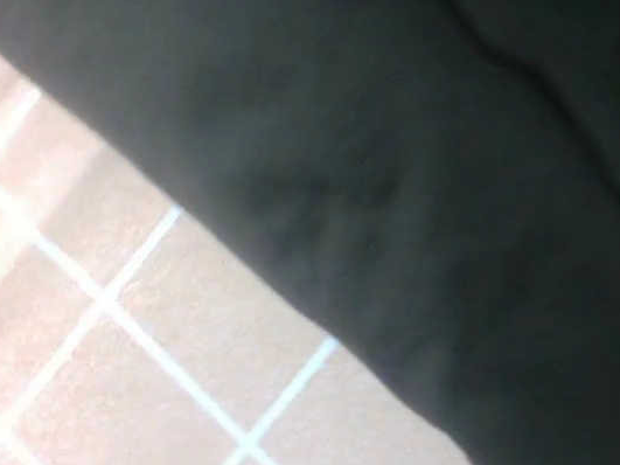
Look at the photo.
**I want to know how far the point at (390, 366) is from the camera.**
21.2 cm.

**What's the range from the camera to the point at (468, 143)?**
20.8 cm.

**What's the depth of the point at (230, 51) in this frame?**
22.9 cm.

**How far from the camera would you say the point at (547, 224) is?**
20.1 cm.

**Find the depth of the point at (551, 62).**
20.8 cm.

**Camera-to-point at (504, 409) range?**
19.7 cm.

